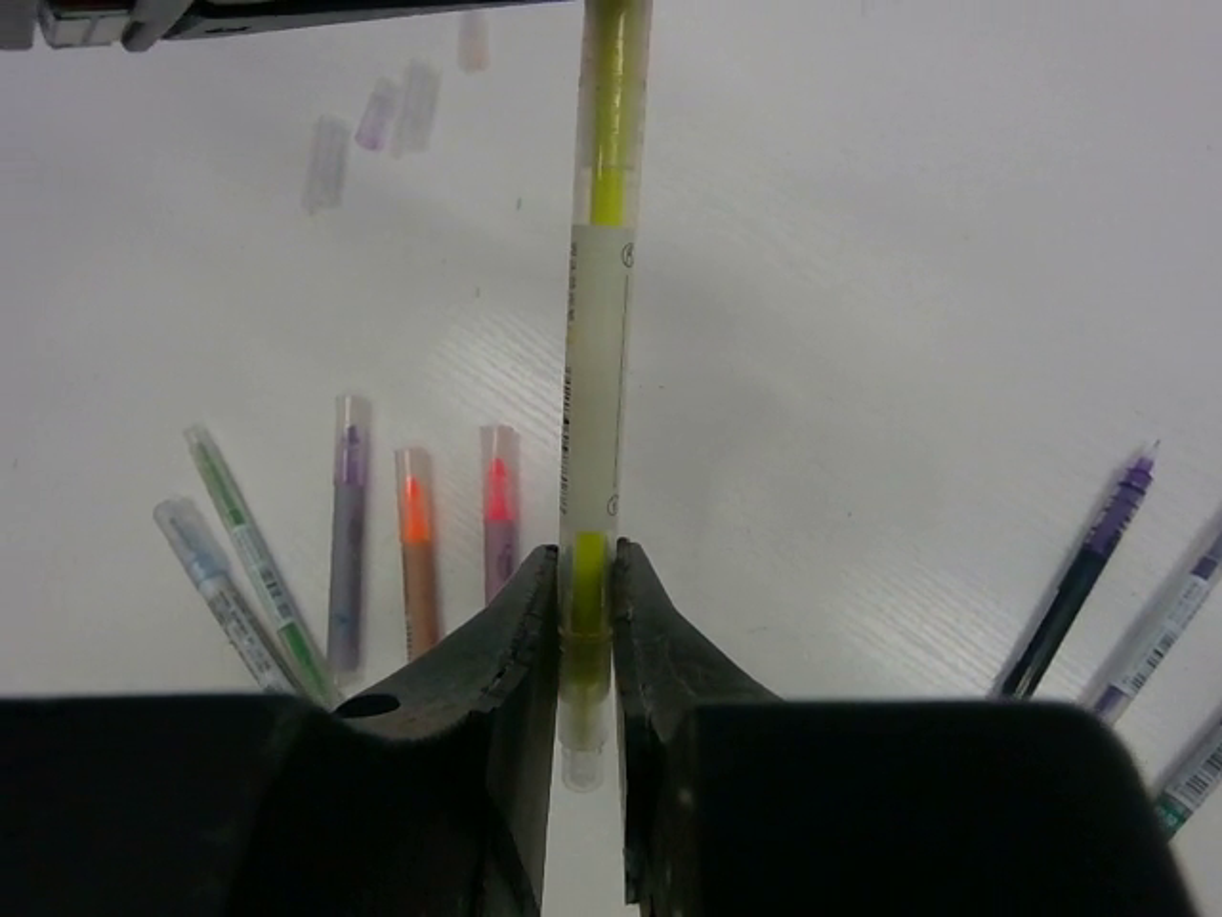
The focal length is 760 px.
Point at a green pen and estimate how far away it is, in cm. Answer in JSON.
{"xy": [218, 478], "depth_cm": 32.5}
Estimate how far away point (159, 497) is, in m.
0.329
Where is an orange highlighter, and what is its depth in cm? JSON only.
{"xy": [413, 467], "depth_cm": 31.1}
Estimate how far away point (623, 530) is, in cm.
29.5
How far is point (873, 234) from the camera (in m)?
0.298
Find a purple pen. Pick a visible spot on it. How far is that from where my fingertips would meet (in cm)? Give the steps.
Where the fingertips would meet: at (588, 562), depth ≈ 14.9 cm
Purple pen: at (354, 411), depth ≈ 32.1 cm
Forward = object depth - fingertip depth = 32.1 - 14.9 = 17.2 cm
Right of the fingertips ≈ -10.6 cm
Down from the fingertips ≈ -4.2 cm
Total distance = sqrt(forward^2 + right^2 + down^2) = sqrt(17.2^2 + (-10.6)^2 + (-4.2)^2) = 20.6 cm
